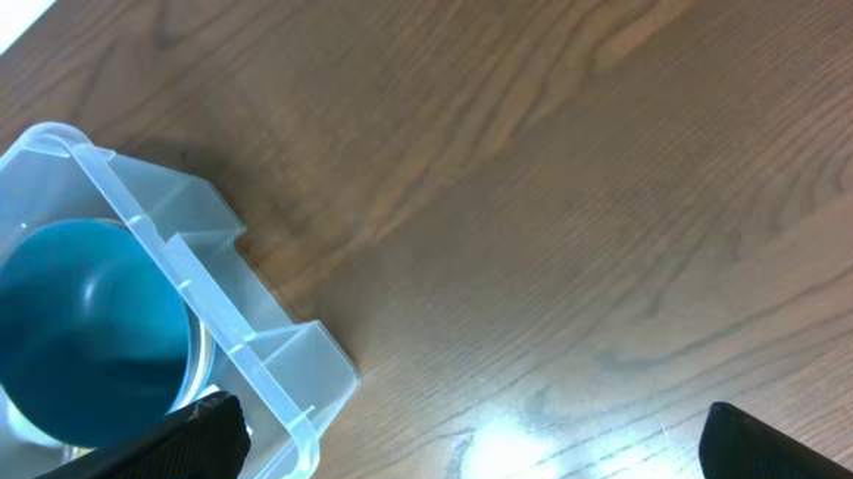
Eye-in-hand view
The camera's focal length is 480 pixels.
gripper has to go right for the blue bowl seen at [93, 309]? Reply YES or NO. NO
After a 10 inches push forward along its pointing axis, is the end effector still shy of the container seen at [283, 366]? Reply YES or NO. NO
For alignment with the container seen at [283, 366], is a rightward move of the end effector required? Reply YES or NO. NO
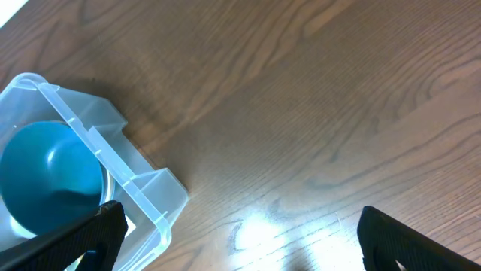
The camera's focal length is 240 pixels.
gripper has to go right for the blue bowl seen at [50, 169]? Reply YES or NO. NO
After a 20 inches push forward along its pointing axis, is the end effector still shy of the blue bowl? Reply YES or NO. NO
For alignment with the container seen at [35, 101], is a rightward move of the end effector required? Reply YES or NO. NO
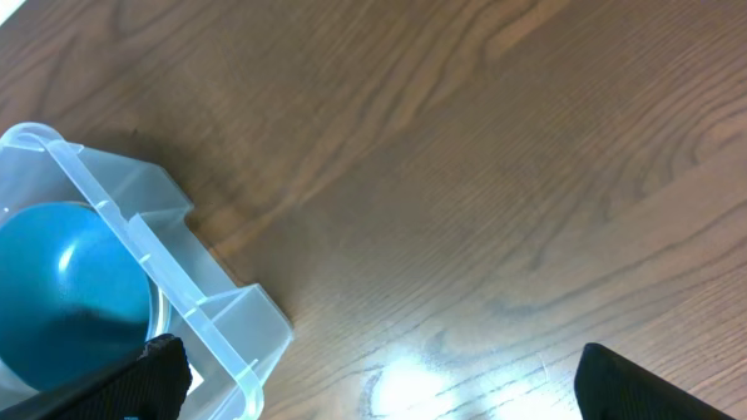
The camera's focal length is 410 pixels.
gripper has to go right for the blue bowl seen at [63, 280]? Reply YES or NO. NO
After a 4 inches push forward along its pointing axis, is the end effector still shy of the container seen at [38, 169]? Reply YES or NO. YES
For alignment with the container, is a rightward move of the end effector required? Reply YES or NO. NO
